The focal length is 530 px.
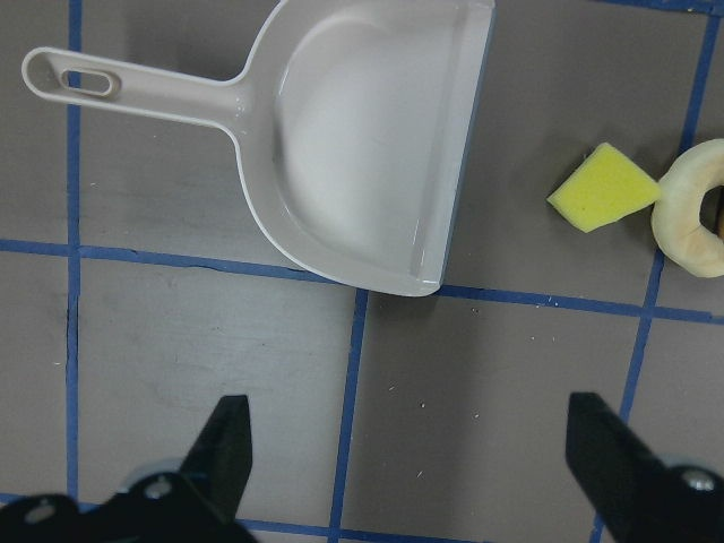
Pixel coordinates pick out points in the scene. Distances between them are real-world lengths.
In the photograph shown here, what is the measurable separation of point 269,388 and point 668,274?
347 millimetres

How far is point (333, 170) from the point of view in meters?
0.414

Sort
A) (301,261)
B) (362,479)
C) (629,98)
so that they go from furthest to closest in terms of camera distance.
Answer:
(362,479)
(629,98)
(301,261)

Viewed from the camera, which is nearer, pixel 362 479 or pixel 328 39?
pixel 328 39

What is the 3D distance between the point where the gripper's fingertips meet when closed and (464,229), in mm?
286

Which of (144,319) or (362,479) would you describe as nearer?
(144,319)

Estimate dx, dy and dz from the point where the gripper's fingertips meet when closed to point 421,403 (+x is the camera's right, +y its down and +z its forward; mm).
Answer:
(32, 76, 296)

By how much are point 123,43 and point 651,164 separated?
1.379 feet

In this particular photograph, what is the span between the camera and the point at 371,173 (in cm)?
41.4

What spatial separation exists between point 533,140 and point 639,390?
0.234 metres

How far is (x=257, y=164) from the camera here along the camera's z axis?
0.397 meters

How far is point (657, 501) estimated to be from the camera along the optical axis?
0.268 feet

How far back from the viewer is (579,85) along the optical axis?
408 mm

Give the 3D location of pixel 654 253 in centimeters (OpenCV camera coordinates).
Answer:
(23.3, -1.3, 43.4)

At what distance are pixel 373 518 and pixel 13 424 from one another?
326 mm

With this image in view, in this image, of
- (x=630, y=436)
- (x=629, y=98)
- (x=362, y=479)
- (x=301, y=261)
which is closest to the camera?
(x=630, y=436)

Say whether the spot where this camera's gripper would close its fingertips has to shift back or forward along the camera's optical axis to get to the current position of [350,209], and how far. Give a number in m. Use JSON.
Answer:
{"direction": "forward", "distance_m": 0.260}

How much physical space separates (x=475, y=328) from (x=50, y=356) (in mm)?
359

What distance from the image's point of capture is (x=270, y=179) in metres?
0.415

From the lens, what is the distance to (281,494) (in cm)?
47.0

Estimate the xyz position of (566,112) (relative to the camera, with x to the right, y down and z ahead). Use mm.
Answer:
(152, -123, 412)

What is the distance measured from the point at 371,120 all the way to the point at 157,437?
0.324 metres

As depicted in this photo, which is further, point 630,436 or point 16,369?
point 16,369

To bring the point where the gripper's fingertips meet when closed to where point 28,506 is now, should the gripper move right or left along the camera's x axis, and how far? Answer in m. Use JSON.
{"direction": "left", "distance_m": 0.070}

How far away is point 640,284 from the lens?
1.438ft

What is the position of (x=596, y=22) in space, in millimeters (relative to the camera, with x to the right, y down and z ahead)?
(171, -188, 399)

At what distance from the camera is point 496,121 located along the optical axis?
16.24 inches
